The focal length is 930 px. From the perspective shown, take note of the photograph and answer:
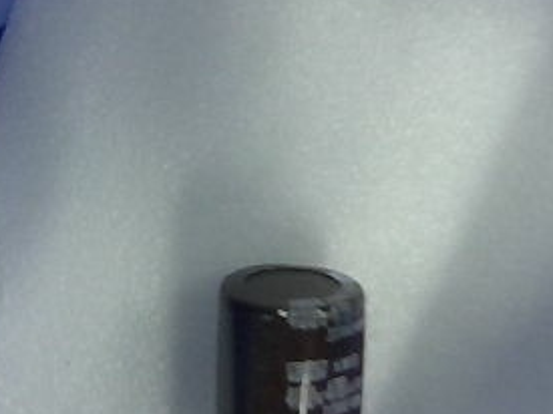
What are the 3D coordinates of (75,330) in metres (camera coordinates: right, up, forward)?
(-0.046, -0.028, 0.217)

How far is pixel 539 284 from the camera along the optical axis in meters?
0.222

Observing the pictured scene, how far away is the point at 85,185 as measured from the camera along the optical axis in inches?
8.19

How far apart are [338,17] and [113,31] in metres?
0.049

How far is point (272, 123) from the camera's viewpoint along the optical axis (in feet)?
0.681

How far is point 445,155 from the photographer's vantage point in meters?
0.212

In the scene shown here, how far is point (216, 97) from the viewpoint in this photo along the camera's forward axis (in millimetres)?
205

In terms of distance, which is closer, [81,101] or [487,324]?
[81,101]

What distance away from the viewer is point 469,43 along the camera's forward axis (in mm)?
206

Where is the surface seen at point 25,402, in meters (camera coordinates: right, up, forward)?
(-0.059, -0.045, 0.220)

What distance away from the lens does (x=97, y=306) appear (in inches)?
8.48

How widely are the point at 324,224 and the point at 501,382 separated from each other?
0.195 feet

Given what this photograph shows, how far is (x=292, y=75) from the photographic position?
205mm

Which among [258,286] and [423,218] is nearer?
[258,286]

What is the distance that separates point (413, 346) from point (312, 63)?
7.2 cm

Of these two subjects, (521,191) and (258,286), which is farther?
(521,191)

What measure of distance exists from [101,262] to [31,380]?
3.3 cm

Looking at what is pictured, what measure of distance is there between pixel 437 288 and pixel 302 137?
4.9 centimetres

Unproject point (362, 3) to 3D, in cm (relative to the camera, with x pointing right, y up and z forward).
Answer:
(1.9, 4.5, 20.2)

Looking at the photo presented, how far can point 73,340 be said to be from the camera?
217mm

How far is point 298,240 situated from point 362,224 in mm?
15
